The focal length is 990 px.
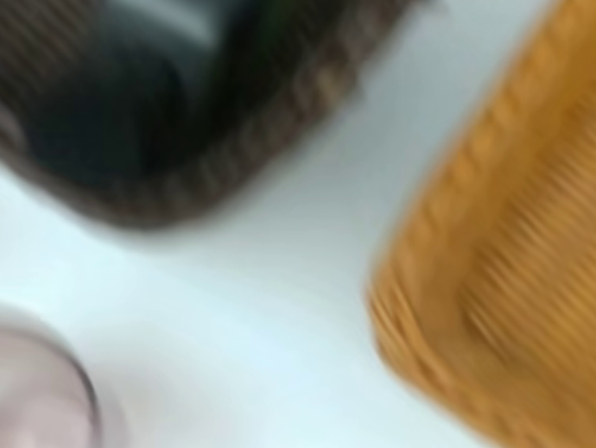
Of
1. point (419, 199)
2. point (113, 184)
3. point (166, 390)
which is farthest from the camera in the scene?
point (166, 390)

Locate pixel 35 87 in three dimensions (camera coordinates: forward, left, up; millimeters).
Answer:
(385, 99, 52)

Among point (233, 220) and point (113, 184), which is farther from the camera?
point (233, 220)

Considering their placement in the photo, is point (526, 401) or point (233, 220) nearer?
point (526, 401)

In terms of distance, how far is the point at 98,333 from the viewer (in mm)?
368

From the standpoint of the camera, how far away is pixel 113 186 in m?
0.280

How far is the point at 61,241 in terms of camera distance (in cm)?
37.5

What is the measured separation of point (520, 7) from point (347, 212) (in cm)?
11.8

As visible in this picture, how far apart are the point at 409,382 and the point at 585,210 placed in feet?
0.386

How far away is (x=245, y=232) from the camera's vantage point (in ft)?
1.248

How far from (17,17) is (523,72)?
0.636ft

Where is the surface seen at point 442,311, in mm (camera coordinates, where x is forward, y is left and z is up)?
(353, -52, -32)

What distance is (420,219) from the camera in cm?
31.5

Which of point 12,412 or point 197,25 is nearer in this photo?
point 197,25

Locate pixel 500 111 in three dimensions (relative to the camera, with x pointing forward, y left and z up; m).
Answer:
(0.328, -0.067, 0.037)

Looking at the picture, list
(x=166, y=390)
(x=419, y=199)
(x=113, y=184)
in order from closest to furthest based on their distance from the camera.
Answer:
(x=113, y=184)
(x=419, y=199)
(x=166, y=390)

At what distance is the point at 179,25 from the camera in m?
0.283

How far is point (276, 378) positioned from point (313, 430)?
24 mm

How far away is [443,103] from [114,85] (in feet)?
0.547

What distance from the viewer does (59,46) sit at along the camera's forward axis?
39.0 cm

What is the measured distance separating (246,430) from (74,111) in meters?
0.144

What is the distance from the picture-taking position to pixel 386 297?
12.12 inches

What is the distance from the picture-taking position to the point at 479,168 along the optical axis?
32.2cm
